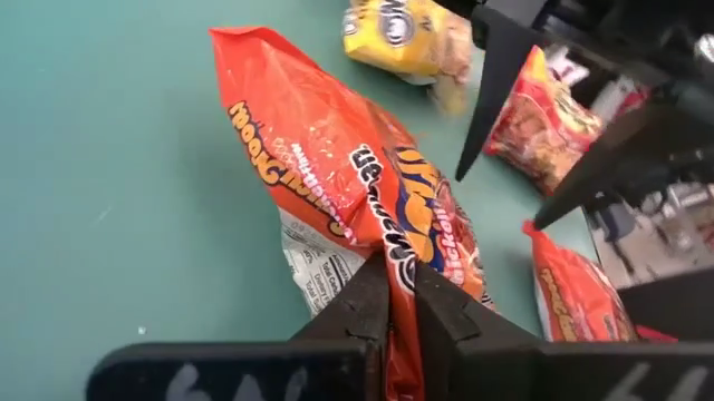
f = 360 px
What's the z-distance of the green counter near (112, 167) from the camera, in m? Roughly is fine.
Around 0.11 m
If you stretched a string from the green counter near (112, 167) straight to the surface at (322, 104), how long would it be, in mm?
Around 67 mm
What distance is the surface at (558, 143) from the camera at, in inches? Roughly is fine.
Around 12 in
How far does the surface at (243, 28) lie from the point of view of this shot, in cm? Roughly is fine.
Around 12 cm
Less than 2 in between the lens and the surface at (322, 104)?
No
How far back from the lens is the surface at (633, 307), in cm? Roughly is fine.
Around 193 cm
